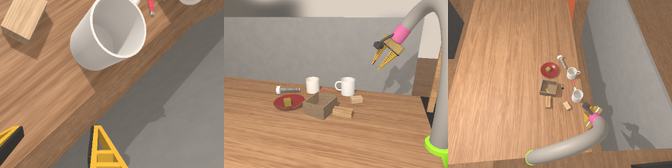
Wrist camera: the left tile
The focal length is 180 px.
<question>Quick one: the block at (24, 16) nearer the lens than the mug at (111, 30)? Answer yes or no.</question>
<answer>Yes</answer>
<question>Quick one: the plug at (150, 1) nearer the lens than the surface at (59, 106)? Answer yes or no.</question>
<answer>No</answer>
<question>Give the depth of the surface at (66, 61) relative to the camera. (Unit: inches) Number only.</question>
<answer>10.9</answer>
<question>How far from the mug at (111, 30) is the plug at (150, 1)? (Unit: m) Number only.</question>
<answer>0.115</answer>
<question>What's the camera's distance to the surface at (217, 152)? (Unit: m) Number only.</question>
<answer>0.473</answer>
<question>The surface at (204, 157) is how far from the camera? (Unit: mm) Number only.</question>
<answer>480</answer>
